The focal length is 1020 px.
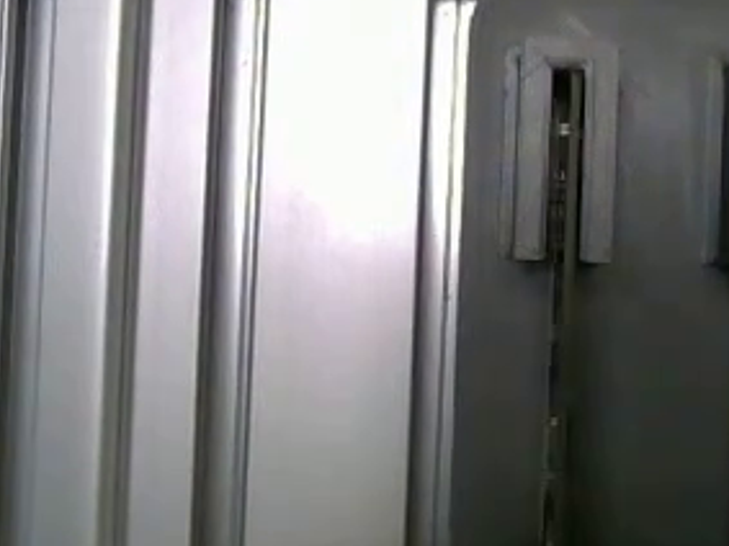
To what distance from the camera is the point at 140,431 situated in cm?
19.3

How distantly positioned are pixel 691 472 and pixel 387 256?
66mm

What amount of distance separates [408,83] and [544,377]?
0.192 feet

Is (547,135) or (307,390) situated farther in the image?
(307,390)

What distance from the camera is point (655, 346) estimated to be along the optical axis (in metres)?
0.172

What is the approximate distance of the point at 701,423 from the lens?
171 millimetres

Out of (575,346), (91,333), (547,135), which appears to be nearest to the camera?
(547,135)

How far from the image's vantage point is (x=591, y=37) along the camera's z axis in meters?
0.173

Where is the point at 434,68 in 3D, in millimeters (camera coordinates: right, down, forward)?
(13, -38, 185)

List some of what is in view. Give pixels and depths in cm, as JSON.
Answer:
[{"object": "ram", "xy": [552, 410], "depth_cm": 17.3}]

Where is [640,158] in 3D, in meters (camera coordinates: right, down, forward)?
(0.048, -0.020, 0.171)

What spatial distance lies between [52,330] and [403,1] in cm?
8.9

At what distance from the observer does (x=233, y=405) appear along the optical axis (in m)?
0.194

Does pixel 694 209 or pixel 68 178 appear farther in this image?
pixel 68 178

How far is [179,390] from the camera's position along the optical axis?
19.2 cm

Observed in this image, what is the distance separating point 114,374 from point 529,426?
77 mm

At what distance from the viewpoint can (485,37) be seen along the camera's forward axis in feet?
0.573

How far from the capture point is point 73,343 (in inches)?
7.65
